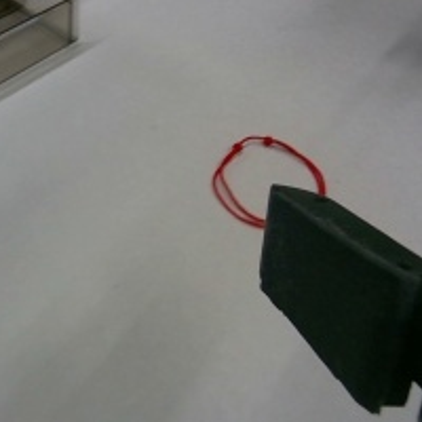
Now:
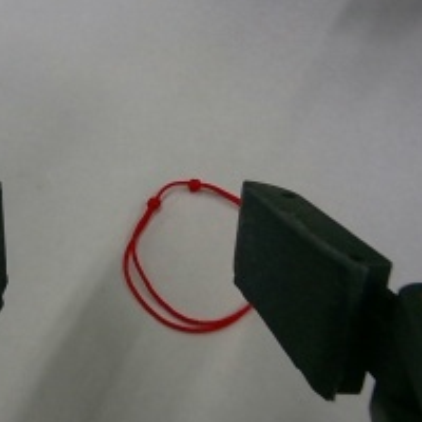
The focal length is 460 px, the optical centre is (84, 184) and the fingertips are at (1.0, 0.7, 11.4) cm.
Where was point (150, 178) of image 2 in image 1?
[236, 131]
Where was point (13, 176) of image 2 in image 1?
[132, 118]
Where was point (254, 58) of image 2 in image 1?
[319, 69]
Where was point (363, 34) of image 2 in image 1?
[407, 64]
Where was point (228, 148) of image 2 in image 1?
[295, 123]
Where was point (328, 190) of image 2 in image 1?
[368, 160]
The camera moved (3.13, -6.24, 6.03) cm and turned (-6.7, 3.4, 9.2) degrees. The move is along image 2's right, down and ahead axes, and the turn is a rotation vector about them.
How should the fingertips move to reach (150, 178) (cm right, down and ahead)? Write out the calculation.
Same point in image 1: (236, 131)
Lens distortion: small
Corrected for the turn = (236, 131) rotated by (6.7, -3.4, -9.2) degrees = (195, 55)
Disparity in y = 55 - 178 = -123 px
Pixels from centre = 55 - 184 = -129 px
Depth = (focal length · move down - pixels from centre · move ahead) / disparity = (460 · (-6.24) - (-129) · 6.03) / (-123) = (-2870.4 - (-777.87)) / (-123) = -2092.53 / (-123) = 17.0 cm
Right of the camera = (x - centre x) · depth / focal length = (150 - 84) · 17.0 / 460 = 2.4 cm
Down from the camera = (y - centre y) · depth / focal length = (178 - 184) · 17.0 / 460 = -0.2 cm
Offset = (right, down, depth) - fingertips = (2.4, -0.2, 17.0) - (1.0, 0.7, 11.4) = (1.4, -0.9, 5.6) cm
If I closed now, would that point be between the fingertips? no
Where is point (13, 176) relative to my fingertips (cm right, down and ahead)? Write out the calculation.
Same point in image 1: (132, 118)
Lens distortion: small
Corrected for the turn = (132, 118) rotated by (6.7, -3.4, -9.2) degrees = (90, 58)
Disparity in y = 58 - 176 = -118 px
Pixels from centre = 58 - 184 = -126 px
Depth = (focal length · move down - pixels from centre · move ahead) / disparity = (460 · (-6.24) - (-126) · 6.03) / (-118) = (-2870.4 - (-759.78)) / (-118) = -2110.62 / (-118) = 17.9 cm
Right of the camera = (x - centre x) · depth / focal length = (13 - 84) · 17.9 / 460 = -2.8 cm
Down from the camera = (y - centre y) · depth / focal length = (176 - 184) · 17.9 / 460 = -0.3 cm
Offset = (right, down, depth) - fingertips = (-2.8, -0.3, 17.9) - (1.0, 0.7, 11.4) = (-3.8, -1.0, 6.5) cm
If I closed now, would that point be between the fingertips? no
